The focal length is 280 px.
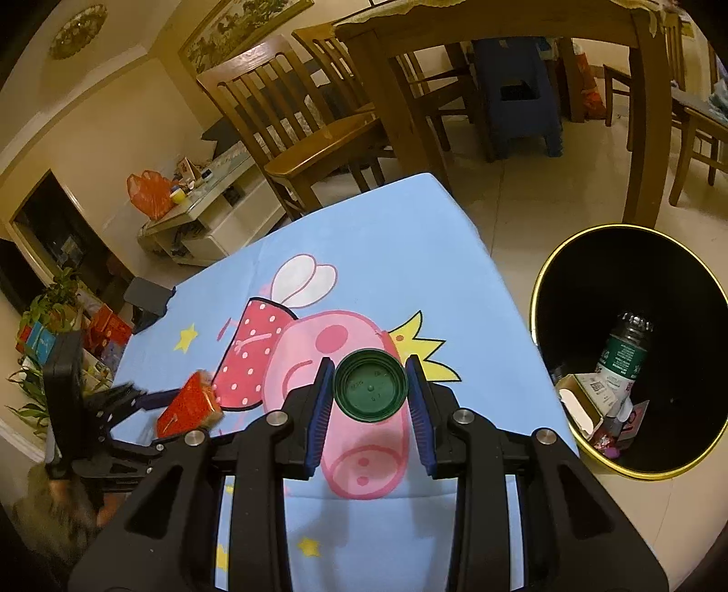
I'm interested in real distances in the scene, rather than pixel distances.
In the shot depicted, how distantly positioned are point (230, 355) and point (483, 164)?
1.321 m

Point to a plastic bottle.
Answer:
(623, 355)

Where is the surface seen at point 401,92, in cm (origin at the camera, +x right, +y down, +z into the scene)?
(8.5, -51.4, 58.0)

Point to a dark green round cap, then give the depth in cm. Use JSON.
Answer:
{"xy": [369, 385], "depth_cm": 11.4}

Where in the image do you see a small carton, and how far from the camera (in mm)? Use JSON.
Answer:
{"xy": [586, 399], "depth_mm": 150}

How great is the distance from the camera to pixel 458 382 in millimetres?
156

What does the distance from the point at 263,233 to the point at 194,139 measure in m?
2.681

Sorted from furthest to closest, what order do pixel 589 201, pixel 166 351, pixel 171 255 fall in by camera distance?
pixel 171 255
pixel 589 201
pixel 166 351

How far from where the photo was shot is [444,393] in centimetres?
8.6

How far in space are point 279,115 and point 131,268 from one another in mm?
2775

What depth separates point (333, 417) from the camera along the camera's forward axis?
0.170 meters

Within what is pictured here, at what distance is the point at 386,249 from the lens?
26.0 centimetres

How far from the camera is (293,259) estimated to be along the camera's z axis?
30.4cm

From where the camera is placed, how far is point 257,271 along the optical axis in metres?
0.324

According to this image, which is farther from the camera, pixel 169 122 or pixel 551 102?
pixel 169 122

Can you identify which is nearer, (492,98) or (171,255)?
(492,98)

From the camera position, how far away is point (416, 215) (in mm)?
278

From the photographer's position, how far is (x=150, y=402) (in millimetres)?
213

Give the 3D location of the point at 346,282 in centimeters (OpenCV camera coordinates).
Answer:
(-2.0, -1.0, 25.3)

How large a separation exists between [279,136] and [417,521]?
1197mm
